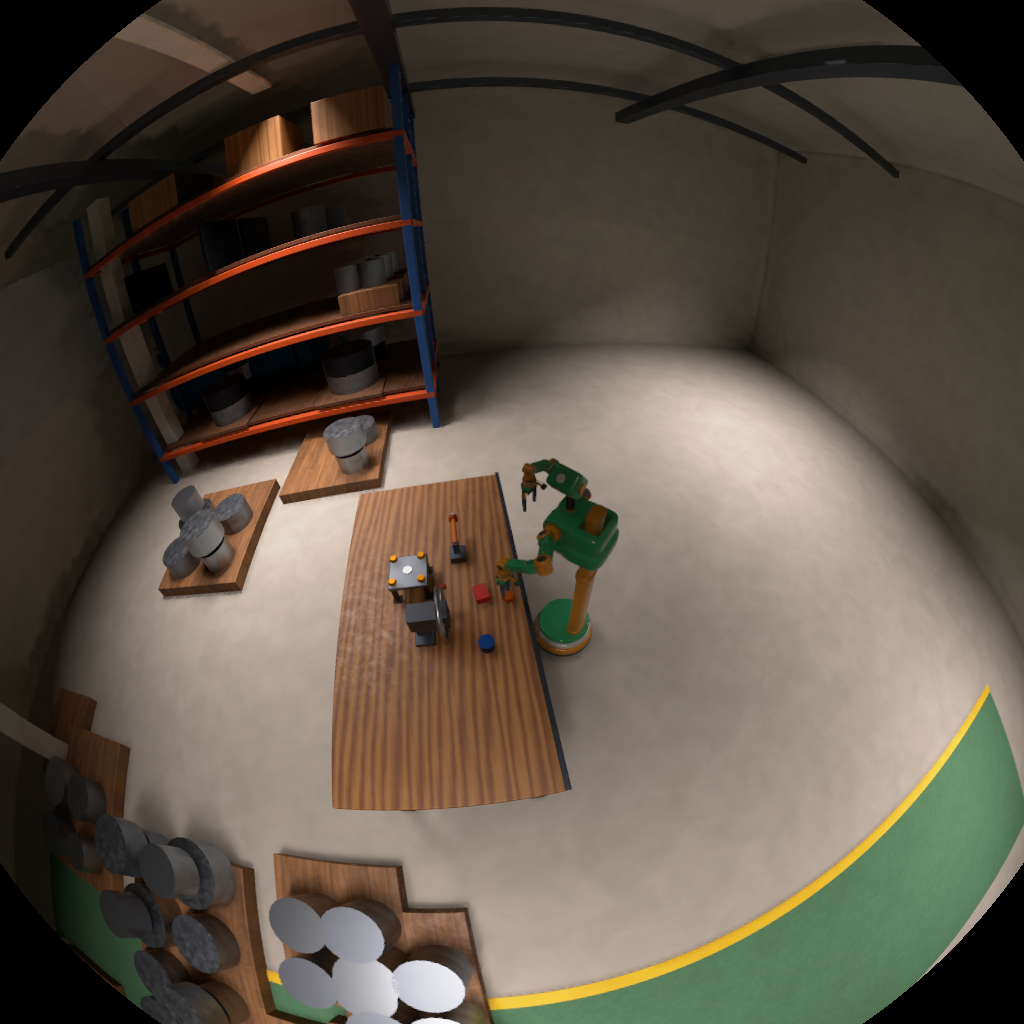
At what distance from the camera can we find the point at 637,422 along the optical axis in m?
4.672

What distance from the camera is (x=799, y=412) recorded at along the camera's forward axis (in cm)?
507.8

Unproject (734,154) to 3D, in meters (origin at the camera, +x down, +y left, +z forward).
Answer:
(-7.194, -4.477, 4.045)

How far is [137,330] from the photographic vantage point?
2907 millimetres

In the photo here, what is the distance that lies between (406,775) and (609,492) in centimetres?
311.7

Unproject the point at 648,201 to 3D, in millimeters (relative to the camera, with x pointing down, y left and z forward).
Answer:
(-5786, -2544, 4949)

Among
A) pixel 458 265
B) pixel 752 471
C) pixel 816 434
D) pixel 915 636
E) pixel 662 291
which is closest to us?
pixel 915 636

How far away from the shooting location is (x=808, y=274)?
480.1cm

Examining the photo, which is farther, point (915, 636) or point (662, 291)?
point (662, 291)

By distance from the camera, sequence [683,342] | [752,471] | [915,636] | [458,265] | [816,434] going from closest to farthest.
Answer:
[915,636]
[752,471]
[816,434]
[458,265]
[683,342]

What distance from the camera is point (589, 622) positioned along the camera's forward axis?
246.2cm

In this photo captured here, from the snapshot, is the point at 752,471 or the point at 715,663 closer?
the point at 715,663

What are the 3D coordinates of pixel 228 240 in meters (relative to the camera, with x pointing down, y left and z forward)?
(-3.318, 3.464, 2.757)

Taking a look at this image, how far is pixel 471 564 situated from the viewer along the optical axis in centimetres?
203.9

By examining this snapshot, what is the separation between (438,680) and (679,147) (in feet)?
28.600

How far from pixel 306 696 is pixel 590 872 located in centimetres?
224.4

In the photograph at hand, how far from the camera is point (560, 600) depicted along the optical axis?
102.06 inches

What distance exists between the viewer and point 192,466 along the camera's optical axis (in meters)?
4.487

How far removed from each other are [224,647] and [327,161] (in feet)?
17.758

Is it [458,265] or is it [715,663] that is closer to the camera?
[715,663]

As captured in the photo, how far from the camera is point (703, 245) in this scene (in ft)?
18.331

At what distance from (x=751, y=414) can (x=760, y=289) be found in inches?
173.00

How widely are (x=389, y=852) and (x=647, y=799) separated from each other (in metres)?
1.597
